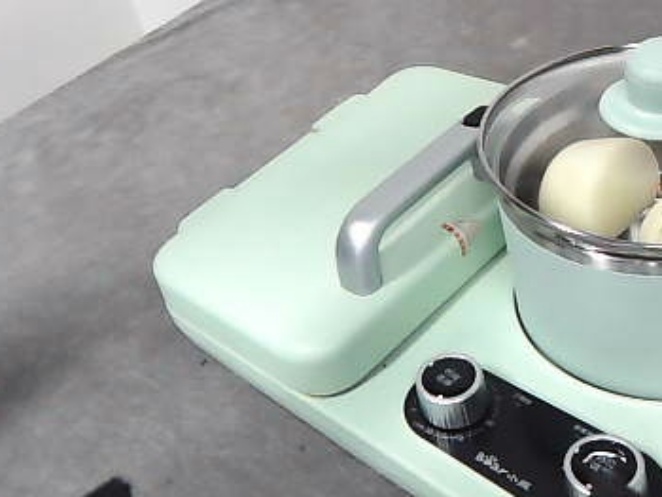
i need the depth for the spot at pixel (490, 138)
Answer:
Depth: 0.42 m.
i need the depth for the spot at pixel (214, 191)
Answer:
Depth: 0.71 m.
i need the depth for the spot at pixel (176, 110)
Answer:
Depth: 0.84 m.
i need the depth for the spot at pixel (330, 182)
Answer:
Depth: 0.52 m.
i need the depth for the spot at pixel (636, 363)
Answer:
Depth: 0.37 m.
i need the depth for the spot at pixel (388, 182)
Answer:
Depth: 0.45 m.
